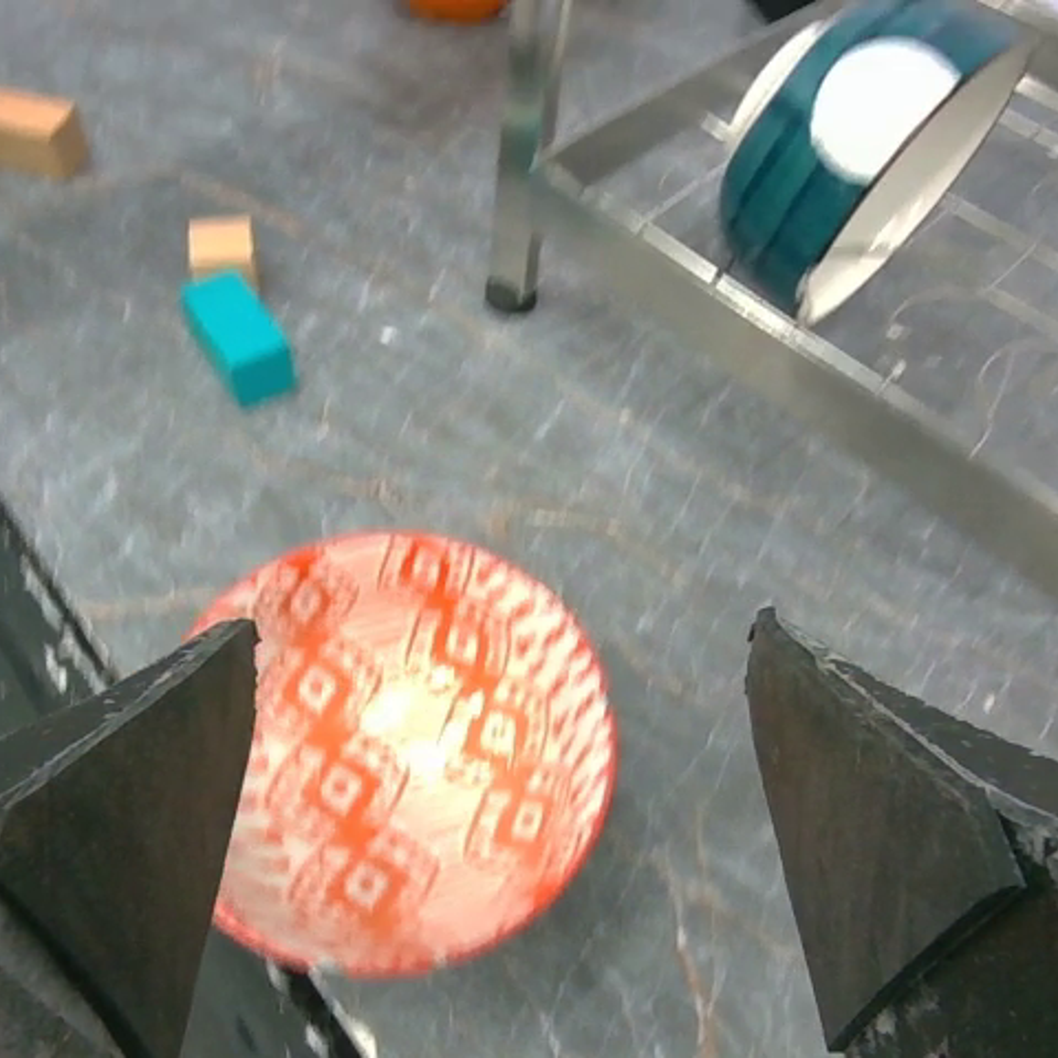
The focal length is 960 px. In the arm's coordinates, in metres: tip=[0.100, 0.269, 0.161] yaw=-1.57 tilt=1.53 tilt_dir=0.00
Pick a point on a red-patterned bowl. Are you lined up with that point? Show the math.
Red-patterned bowl: at (435, 759)
Spot straight below the gripper: (473, 883)
Offset right in the picture ≈ -0.012 m
Offset up in the picture ≈ 0.040 m
Picture right, in the arm's axes = (cos(yaw), sin(yaw)) = (cos(-1.57), sin(-1.57)) = (0.001, -1.000)
Picture up, in the arm's axes = (-sin(yaw), cos(yaw)) = (1.000, 0.001)
Move = offset right · picture right + offset up · picture up = -0.012 · (0.001, -1.000) + 0.040 · (1.000, 0.001) = (0.040, 0.012) m
New position = tip + move = (0.100, 0.269) + (0.040, 0.012) = (0.140, 0.281) m
Length of the move = √(0.040² + 0.012²) = 0.042 m
Lined up (within 0.02 m)? 0.042 ≥ 0.02, so no
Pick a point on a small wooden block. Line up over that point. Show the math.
Small wooden block: at (18, 126)
Spot straight below the gripper: (473, 883)
Offset right in the picture ≈ -0.213 m
Offset up in the picture ≈ 0.323 m
Picture right, in the arm's axes = (cos(yaw), sin(yaw)) = (cos(-1.57), sin(-1.57)) = (0.001, -1.000)
Picture up, in the arm's axes = (-sin(yaw), cos(yaw)) = (1.000, 0.001)
Move = offset right · picture right + offset up · picture up = -0.213 · (0.001, -1.000) + 0.323 · (1.000, 0.001) = (0.323, 0.213) m
New position = tip + move = (0.100, 0.269) + (0.323, 0.213) = (0.423, 0.482) m
Length of the move = √(0.323² + 0.213²) = 0.387 m
Lined up before the move (within 0.02 m)? 0.387 ≥ 0.02, so no
